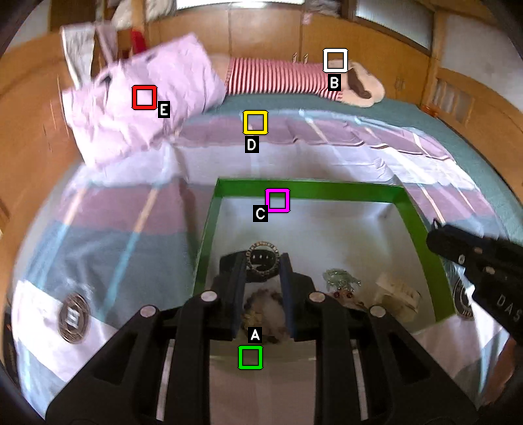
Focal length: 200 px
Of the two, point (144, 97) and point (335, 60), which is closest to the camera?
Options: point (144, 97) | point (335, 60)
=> point (144, 97)
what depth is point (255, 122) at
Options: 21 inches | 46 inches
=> 21 inches
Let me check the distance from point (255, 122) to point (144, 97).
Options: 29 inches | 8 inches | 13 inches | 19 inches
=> 13 inches
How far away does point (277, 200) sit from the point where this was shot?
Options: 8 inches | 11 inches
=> 11 inches
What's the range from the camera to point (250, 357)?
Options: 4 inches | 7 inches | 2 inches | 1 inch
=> 7 inches
